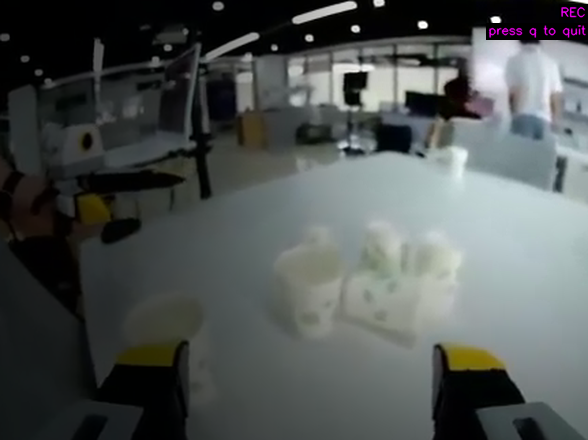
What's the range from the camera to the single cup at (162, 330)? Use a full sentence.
The z-distance from the camera to the single cup at (162, 330) is 21.6 centimeters.
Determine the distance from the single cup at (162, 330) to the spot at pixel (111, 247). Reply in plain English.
Straight-line distance, the single cup at (162, 330) to the spot at pixel (111, 247): 38.9 centimeters.
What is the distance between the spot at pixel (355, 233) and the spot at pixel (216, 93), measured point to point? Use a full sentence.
Taking depth into account, the spot at pixel (355, 233) and the spot at pixel (216, 93) are 597.7 centimeters apart.
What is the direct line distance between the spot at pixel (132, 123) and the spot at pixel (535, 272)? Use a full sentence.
The distance of the spot at pixel (132, 123) from the spot at pixel (535, 272) is about 647.4 centimeters.
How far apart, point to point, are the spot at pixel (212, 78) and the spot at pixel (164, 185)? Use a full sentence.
The 3D distance between the spot at pixel (212, 78) and the spot at pixel (164, 185) comes to 608.4 centimeters.
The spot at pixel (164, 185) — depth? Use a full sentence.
The z-distance from the camera to the spot at pixel (164, 185) is 35.8 centimeters.
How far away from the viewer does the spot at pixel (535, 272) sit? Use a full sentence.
The camera's distance to the spot at pixel (535, 272) comes out to 34.2 centimeters.
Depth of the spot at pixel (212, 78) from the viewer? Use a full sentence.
The distance between the lens and the spot at pixel (212, 78) is 543.9 centimeters.
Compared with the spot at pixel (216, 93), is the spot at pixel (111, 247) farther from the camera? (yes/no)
No
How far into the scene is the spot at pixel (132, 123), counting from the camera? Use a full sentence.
The spot at pixel (132, 123) lies at roughly 513.9 centimeters from the camera.
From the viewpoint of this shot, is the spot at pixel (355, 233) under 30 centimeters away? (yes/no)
No
